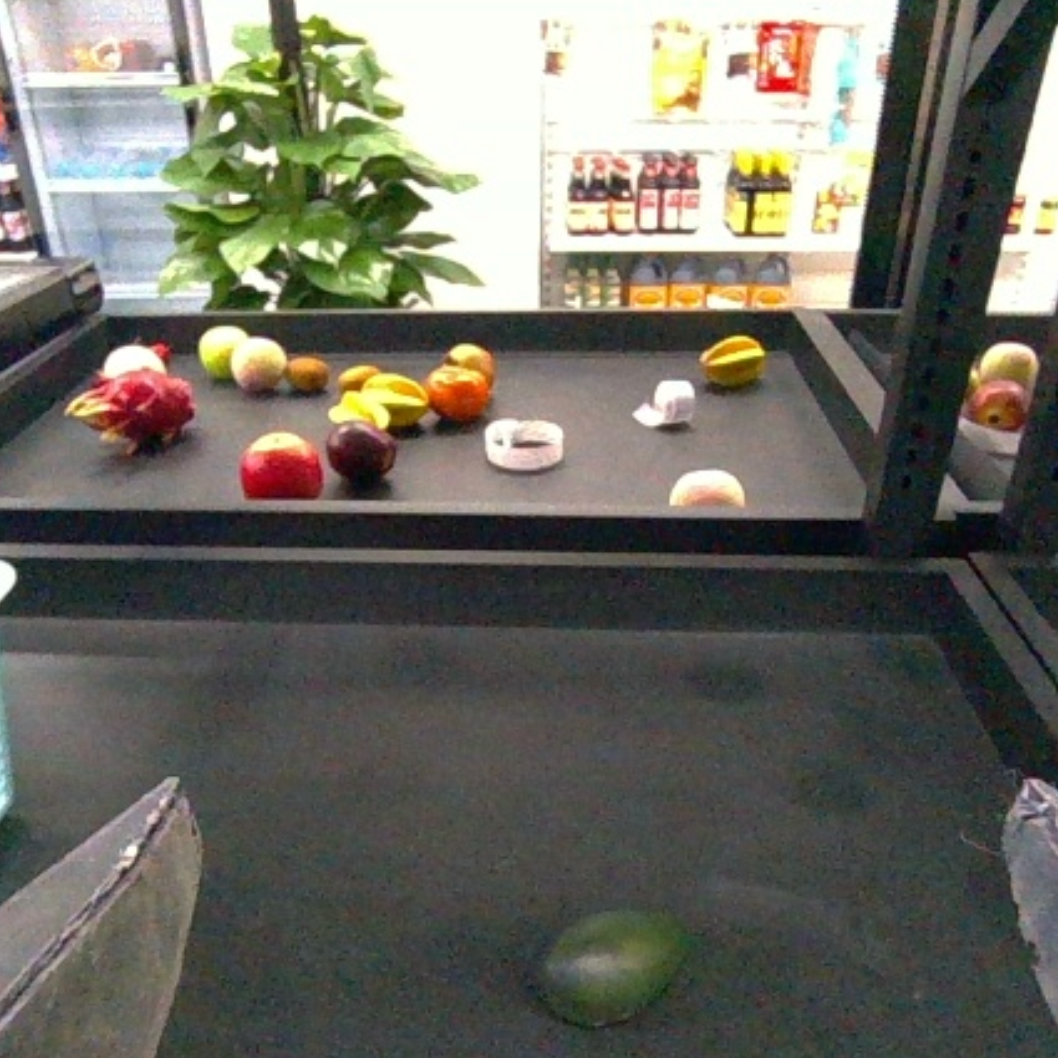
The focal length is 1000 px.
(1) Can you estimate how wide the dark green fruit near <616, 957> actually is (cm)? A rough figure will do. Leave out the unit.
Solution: 6
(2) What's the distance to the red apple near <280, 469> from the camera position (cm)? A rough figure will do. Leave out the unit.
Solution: 110
